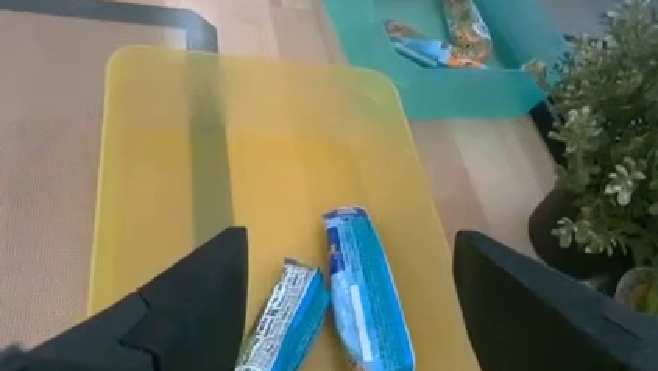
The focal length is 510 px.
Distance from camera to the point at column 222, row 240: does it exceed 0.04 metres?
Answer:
yes
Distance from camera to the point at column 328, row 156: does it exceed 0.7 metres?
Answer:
no
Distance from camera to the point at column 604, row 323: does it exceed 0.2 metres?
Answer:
no
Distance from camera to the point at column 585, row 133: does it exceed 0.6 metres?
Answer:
no
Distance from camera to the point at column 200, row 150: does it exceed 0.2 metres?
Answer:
yes
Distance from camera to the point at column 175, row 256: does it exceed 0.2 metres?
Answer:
yes
